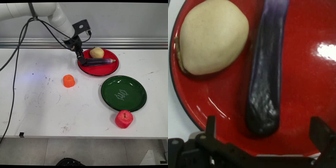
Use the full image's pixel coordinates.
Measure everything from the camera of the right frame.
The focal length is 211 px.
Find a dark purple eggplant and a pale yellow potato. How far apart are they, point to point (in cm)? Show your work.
Dark purple eggplant: pixel (266, 70), depth ≈ 23.6 cm
Pale yellow potato: pixel (213, 37), depth ≈ 22.0 cm
Difference in the image plane ≈ 6.7 cm
Depth difference = 23.6 - 22.0 = 1.6 cm
Total distance = √(difference in the image plane² + depth difference²) = √(6.7² + 1.6²) = 6.9 cm
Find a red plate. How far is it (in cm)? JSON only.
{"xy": [310, 87], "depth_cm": 25.5}
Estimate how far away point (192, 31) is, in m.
0.223
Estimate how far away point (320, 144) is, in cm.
15.0
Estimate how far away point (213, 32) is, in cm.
21.9
